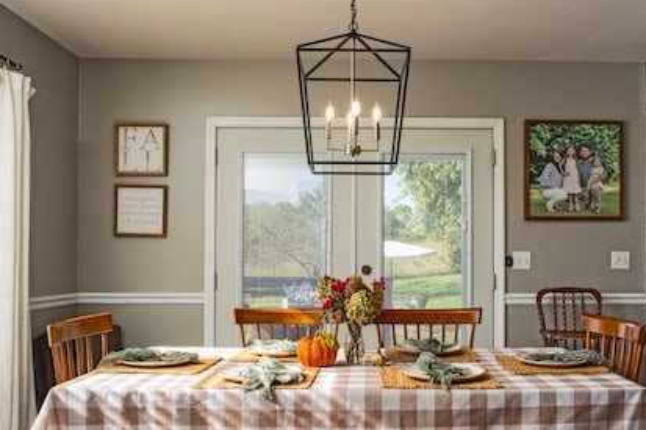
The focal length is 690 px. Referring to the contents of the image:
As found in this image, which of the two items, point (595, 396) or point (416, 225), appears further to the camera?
point (416, 225)

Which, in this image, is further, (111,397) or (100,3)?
(100,3)

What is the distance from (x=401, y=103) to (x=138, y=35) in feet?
7.20

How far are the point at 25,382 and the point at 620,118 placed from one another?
12.7 feet

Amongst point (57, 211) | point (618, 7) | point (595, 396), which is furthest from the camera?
point (57, 211)

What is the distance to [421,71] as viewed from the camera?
14.9ft

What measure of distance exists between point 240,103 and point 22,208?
1549mm

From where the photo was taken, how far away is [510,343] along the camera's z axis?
4.41 meters

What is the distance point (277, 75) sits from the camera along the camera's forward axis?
4.61 m

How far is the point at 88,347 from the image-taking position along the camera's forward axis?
2701mm

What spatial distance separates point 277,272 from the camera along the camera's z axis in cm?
457

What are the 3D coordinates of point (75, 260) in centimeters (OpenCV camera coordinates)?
(-158, 30, 459)

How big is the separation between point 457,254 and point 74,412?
2.91 meters

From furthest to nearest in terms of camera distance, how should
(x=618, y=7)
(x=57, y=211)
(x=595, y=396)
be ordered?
(x=57, y=211)
(x=618, y=7)
(x=595, y=396)

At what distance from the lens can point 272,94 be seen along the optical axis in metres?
4.60

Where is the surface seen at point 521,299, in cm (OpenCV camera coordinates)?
(130, 55, 443)

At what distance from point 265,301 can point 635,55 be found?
286 cm

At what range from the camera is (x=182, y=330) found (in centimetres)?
458

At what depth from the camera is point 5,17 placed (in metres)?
3.78

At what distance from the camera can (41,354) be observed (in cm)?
383

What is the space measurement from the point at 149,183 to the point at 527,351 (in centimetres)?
283

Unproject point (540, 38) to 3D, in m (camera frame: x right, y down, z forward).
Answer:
(1.28, -1.04, 4.05)

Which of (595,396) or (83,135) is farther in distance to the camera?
(83,135)
